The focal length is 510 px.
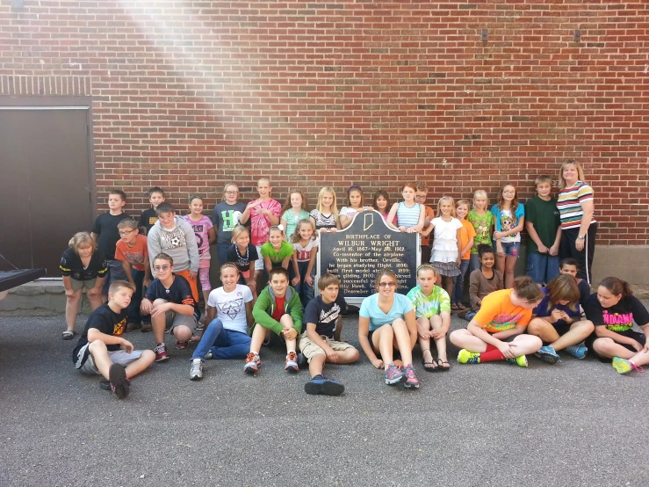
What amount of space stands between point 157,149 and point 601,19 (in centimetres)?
681

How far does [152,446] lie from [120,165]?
16.7ft

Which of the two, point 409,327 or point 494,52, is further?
point 494,52

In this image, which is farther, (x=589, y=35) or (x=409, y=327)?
(x=589, y=35)

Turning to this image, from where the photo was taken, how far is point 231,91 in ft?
24.7

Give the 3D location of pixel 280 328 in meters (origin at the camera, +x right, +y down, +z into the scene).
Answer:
(-0.45, 0.87, 5.20)

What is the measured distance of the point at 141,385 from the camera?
462cm

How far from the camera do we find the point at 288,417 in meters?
3.91

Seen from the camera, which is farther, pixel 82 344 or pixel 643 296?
pixel 643 296

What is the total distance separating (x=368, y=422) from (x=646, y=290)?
5989 millimetres

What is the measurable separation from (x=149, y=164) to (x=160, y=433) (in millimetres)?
4845

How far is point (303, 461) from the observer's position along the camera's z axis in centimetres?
329

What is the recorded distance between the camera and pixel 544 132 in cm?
761

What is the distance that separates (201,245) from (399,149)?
322cm

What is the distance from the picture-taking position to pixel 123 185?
296 inches

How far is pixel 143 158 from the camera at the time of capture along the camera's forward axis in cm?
753

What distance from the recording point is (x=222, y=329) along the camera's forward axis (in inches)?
211

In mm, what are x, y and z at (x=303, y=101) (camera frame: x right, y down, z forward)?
(-313, -2108, 7559)

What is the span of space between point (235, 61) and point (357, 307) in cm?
399

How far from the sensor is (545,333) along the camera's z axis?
17.3 ft

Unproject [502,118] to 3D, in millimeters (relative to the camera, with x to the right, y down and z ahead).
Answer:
(2663, -1870, 7598)
